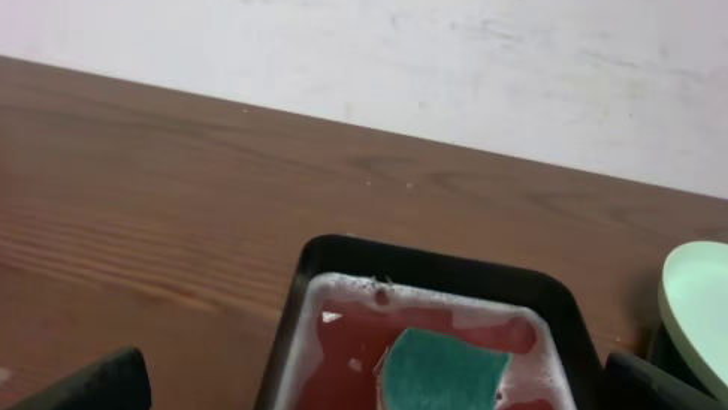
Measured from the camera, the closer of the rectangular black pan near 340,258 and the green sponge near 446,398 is the green sponge.
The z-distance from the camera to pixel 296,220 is 42.0 centimeters.
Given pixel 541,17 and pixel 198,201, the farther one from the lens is pixel 541,17.
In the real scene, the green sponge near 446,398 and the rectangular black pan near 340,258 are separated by 12.5 centimeters, point to point.
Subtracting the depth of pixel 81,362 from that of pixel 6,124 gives 20.7 centimeters.
